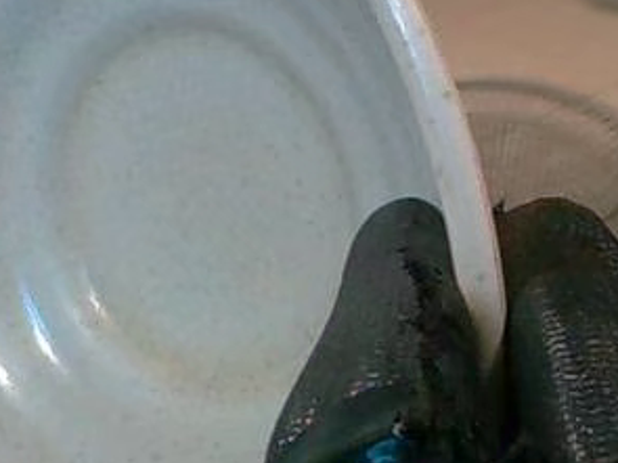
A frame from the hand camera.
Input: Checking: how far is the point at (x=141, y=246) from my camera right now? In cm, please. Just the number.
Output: 14.6
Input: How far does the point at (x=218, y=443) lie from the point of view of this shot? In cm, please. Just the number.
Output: 14.4
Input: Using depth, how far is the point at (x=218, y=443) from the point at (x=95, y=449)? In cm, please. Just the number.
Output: 2.5
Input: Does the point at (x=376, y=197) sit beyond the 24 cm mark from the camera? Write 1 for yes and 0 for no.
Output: 0
